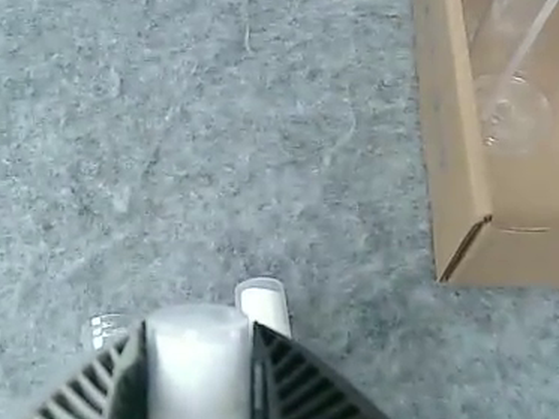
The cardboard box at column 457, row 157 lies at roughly 232 mm from the camera.
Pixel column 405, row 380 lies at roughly 240 mm from the camera.
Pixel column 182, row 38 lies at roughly 301 mm from the camera.
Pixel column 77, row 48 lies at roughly 297 mm from the camera.
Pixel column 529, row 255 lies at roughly 232 mm from the camera.
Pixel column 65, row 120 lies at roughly 274 mm from the camera.
